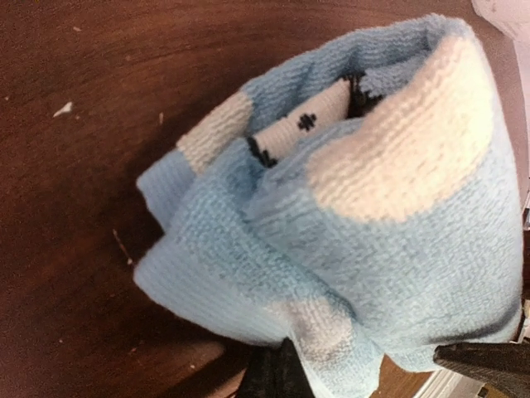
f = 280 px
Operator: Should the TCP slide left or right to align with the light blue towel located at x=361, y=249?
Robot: right
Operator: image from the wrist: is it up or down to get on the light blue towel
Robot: up
